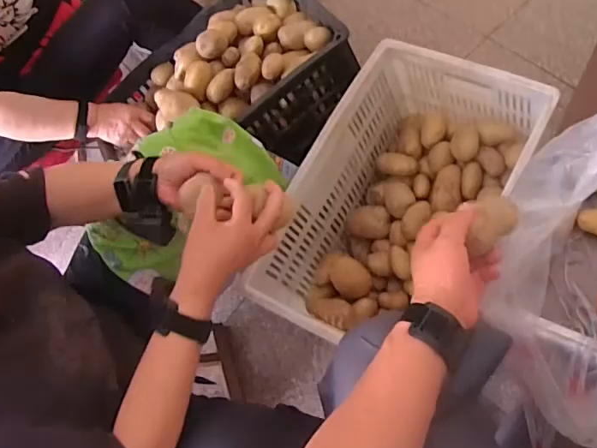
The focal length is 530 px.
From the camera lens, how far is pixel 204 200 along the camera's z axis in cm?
56.4

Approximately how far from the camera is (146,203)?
0.656 metres

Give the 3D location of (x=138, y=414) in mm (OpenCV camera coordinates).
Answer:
(-169, 172, 480)

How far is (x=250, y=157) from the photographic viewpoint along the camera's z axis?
0.844 metres

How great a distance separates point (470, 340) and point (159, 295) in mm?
325

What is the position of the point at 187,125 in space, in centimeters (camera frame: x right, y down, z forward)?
(-17.4, -14.5, 77.3)

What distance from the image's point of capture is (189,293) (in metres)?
0.520

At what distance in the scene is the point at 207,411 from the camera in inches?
21.92

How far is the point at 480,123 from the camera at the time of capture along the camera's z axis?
85.6 centimetres

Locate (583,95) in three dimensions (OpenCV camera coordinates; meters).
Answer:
(0.405, -0.203, 0.683)

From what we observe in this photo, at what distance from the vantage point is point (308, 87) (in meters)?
0.915

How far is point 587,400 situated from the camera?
54.4 centimetres

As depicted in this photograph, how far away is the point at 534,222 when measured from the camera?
1.918ft
